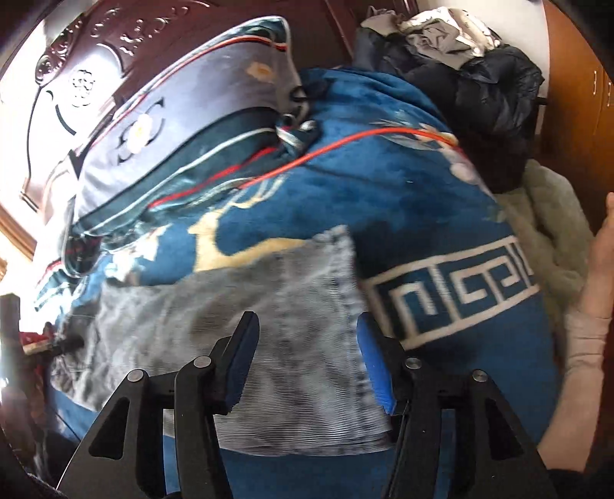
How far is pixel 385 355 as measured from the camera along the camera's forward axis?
8.2 centimetres

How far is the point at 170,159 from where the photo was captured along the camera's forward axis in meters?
0.324

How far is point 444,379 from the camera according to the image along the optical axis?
0.066m

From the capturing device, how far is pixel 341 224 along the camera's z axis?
0.206 m

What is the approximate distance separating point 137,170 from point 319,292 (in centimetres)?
43.0

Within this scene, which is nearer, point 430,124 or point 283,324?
point 283,324

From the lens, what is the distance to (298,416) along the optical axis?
0.121 m

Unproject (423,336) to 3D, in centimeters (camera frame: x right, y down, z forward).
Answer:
(8.0, 5.4, 13.7)

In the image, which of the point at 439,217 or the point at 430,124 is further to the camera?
the point at 430,124

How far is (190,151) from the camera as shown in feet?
1.004

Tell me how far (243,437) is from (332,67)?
584mm

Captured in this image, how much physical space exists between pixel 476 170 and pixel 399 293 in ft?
0.651

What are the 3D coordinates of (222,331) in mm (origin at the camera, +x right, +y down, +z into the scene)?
(-69, 63, 183)

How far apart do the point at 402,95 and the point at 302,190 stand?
0.785ft

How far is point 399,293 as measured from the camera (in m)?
0.157

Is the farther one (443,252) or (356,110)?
(356,110)

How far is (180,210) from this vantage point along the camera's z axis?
0.327m
